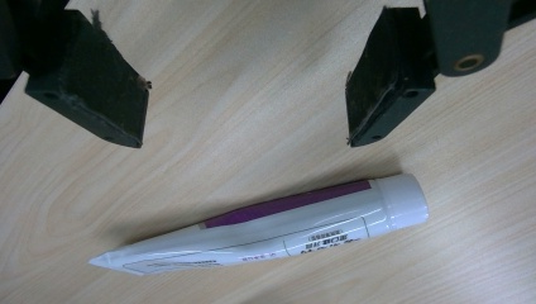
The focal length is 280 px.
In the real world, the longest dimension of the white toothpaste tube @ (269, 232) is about 0.189 m.
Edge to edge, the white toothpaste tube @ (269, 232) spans 0.031 m.
